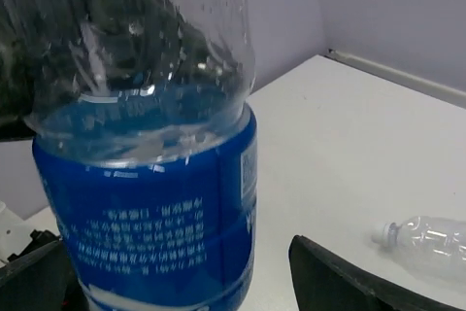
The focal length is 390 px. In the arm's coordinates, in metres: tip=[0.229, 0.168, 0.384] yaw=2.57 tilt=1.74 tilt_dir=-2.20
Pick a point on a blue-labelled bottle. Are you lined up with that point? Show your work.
Blue-labelled bottle: at (147, 280)
Going straight down, the gripper lands: below the image
Offset right in the image ≈ 0.005 m
Offset up in the image ≈ -0.041 m, ignoring height (the point only appears above the landing spot because of the viewpoint)
Image right, in the arm's axes = (cos(yaw), sin(yaw)) = (cos(2.57), sin(2.57)) = (-0.841, 0.541)
Image up, in the arm's axes = (-sin(yaw), cos(yaw)) = (-0.541, -0.841)
Move = offset right × image right + offset up × image up = 0.005 × (-0.841, 0.541) + (-0.041) × (-0.541, -0.841) = (0.018, 0.037) m
Target = tip + move = (0.229, 0.168) + (0.018, 0.037) = (0.247, 0.205) m
Length of the move = √(0.018² + 0.037²) = 0.041 m
Lined up (within 0.02 m)? 0.041 ≥ 0.02, so no
